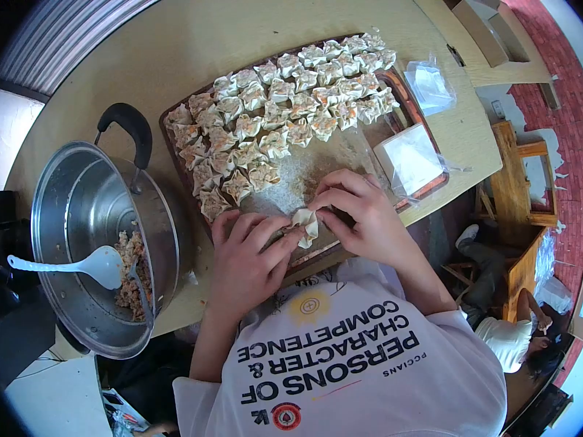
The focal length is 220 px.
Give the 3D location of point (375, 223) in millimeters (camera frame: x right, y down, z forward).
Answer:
(90, 5, 229)

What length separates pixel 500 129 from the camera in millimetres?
854

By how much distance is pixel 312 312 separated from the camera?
9.40 inches

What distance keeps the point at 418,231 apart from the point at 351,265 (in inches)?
52.95

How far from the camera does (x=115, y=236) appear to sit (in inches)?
11.40

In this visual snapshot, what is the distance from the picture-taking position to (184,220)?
11.40 inches

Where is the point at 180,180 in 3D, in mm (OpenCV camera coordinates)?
(-155, -54, 281)

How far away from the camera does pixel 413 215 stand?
0.32 meters

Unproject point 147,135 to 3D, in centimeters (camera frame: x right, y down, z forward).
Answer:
(-12.6, -7.2, 15.5)

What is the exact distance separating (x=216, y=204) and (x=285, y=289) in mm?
160

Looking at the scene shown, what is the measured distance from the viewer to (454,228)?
4.498ft

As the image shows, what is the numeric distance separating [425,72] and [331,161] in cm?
26.4

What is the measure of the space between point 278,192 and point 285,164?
0.04 metres

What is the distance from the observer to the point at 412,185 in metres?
0.27

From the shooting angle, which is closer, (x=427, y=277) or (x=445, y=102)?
(x=427, y=277)

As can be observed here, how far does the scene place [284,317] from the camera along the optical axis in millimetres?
240

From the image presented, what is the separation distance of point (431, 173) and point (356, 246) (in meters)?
0.16

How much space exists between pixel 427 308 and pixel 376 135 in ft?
0.90

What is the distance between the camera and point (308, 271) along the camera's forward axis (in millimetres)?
320

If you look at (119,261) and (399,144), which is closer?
(399,144)
